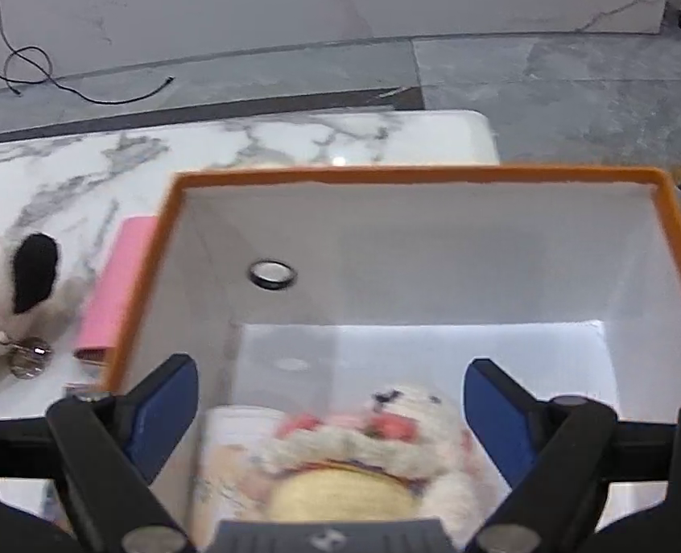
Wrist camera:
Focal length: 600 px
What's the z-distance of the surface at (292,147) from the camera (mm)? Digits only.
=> 435
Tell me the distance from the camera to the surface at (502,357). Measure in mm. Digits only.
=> 308
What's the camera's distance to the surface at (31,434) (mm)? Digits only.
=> 84
